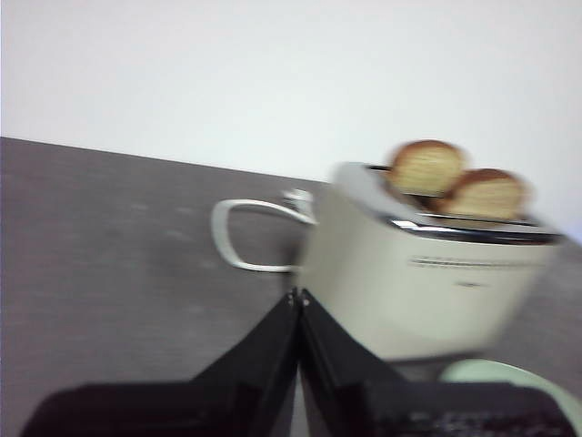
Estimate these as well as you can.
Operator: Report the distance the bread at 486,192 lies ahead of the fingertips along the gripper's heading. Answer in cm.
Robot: That'd be 26.2 cm.
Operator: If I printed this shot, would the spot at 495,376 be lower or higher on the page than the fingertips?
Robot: The spot at 495,376 is lower in the shot.
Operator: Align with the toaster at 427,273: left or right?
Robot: I'd say right.
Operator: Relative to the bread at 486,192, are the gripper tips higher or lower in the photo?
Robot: In the photo, the gripper tips appear lower than the bread at 486,192.
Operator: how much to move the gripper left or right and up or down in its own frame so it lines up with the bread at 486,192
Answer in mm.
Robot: The sideways and vertical offset from the gripper's axis to the bread at 486,192 is 178 mm to the right and 42 mm down.
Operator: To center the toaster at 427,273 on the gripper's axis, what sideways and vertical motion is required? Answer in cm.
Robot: Move the gripper 11.9 cm to the right and 10.8 cm down.
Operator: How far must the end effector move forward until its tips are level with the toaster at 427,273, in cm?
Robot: About 22.3 cm, forward only.
